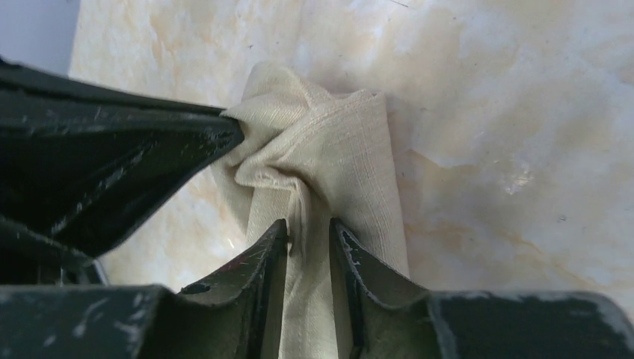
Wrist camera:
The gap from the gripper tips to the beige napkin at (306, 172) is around 3 cm.
